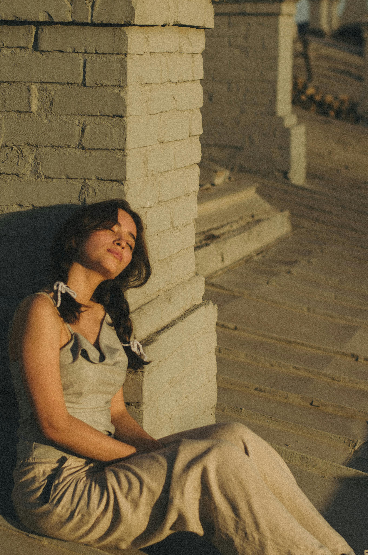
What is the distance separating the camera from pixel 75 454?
278 centimetres

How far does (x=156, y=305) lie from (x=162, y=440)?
2.27 ft

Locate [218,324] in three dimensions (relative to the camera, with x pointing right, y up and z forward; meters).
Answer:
(0.24, -0.33, 5.01)

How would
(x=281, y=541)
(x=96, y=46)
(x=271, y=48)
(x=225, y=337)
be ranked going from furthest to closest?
1. (x=271, y=48)
2. (x=225, y=337)
3. (x=96, y=46)
4. (x=281, y=541)

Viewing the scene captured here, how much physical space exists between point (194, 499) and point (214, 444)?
203 millimetres

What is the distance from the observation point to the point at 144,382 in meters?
3.23

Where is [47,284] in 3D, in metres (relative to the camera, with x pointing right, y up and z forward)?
(-0.61, -0.03, 3.24)

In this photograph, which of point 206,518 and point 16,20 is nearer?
point 206,518

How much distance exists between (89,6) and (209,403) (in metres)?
2.06

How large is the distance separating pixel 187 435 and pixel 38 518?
2.14 feet

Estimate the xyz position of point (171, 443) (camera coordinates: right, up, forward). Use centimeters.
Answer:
(-5, -67, 293)

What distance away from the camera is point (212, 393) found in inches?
154

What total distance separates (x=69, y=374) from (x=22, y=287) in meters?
0.77

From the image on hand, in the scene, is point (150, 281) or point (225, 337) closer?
point (150, 281)

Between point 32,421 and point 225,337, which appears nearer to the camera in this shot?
point 32,421

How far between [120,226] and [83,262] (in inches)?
8.3

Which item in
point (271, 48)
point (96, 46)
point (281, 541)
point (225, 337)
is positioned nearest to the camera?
point (281, 541)

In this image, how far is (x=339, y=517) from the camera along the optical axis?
10.9ft

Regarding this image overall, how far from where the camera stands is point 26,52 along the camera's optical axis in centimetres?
314

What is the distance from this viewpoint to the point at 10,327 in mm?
2847

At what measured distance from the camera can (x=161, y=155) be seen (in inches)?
133

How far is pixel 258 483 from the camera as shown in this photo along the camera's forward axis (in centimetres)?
257

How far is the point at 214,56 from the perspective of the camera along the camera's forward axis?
873 centimetres
